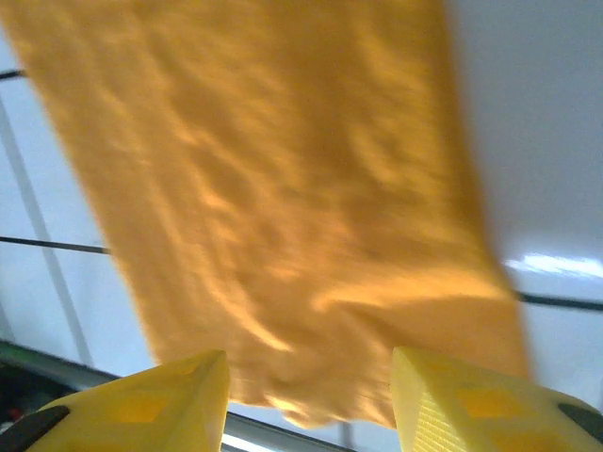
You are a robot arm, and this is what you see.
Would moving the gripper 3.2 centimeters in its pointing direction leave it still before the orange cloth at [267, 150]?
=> Yes.
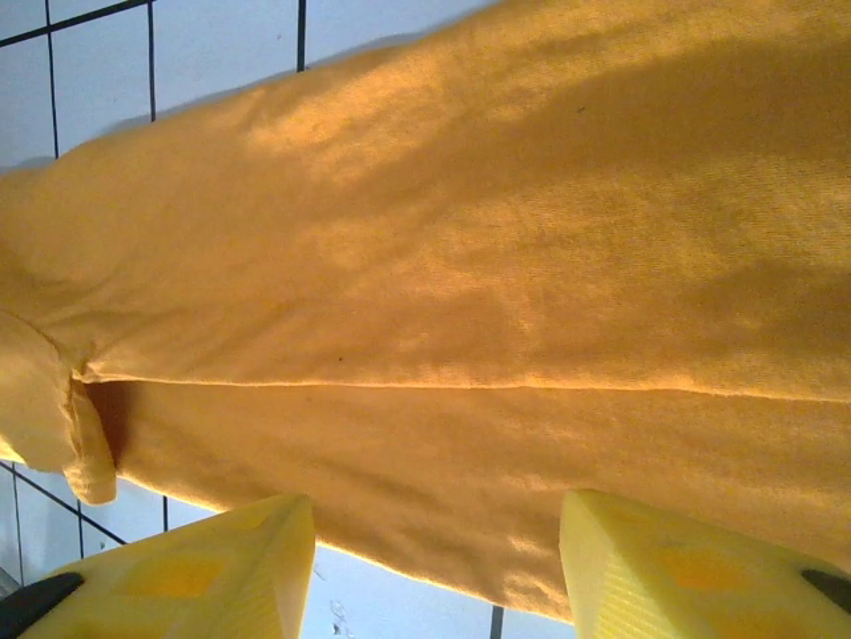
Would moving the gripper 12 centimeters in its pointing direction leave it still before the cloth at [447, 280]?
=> No.
